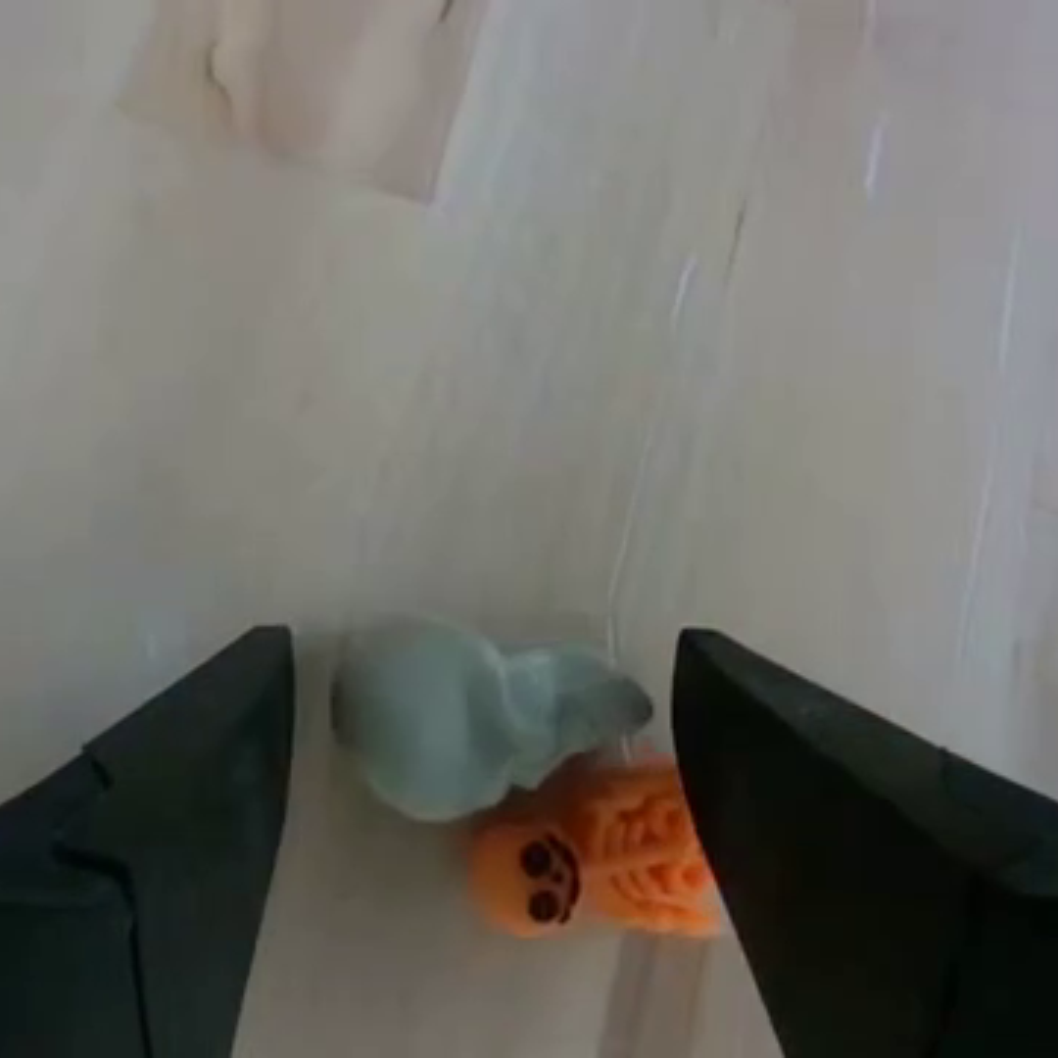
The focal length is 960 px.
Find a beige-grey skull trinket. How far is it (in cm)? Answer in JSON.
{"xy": [474, 721], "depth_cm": 9.7}
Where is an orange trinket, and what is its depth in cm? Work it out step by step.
Location: (612, 856)
Opposite edges: (574, 769), (597, 920)
Apparent size = sqrt((597 - 574)**2 + (920 - 769)**2) = 153 px
Actual size ~ 1.6 cm
Distance = focal length * actual size / apparent size = 960 * 1.6 / 153 = 10.0 cm
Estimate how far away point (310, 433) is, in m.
0.118
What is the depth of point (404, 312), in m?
0.122
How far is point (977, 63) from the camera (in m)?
0.141
